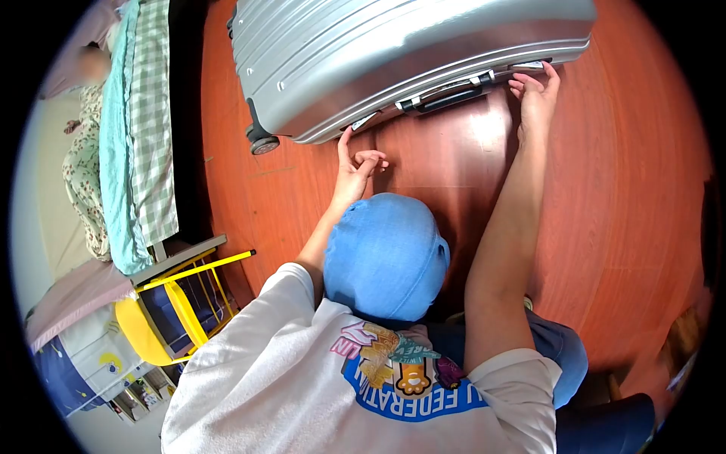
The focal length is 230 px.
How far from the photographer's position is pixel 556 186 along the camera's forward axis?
37.5cm

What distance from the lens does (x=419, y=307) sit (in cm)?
29.0

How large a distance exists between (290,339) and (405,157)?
18.61 inches

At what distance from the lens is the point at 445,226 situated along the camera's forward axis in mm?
530

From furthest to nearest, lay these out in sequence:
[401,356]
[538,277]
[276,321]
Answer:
[538,277] > [401,356] > [276,321]

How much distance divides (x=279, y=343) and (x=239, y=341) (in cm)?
4.5

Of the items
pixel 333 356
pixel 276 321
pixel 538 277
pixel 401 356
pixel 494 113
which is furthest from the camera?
pixel 538 277

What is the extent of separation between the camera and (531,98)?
0.715 feet

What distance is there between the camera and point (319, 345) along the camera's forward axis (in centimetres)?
21.9

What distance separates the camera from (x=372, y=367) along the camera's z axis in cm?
20.6

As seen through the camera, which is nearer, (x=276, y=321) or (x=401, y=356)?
(x=276, y=321)

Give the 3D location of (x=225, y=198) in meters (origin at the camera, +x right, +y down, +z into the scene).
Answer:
(-0.662, -0.168, 0.953)

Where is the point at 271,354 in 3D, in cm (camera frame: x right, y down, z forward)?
(-7.5, 9.6, 15.7)

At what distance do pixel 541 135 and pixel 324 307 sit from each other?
1.143 ft

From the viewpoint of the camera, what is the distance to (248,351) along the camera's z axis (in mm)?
175

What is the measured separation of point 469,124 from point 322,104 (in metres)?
0.312

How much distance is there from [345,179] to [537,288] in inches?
20.88

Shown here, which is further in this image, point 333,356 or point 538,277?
point 538,277

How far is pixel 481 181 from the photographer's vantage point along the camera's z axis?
0.466 meters

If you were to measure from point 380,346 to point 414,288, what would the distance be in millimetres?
75

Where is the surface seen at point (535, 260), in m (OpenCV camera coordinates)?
(0.411, 0.065, 0.452)

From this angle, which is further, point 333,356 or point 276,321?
point 276,321

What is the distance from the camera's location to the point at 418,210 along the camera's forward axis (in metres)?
0.241
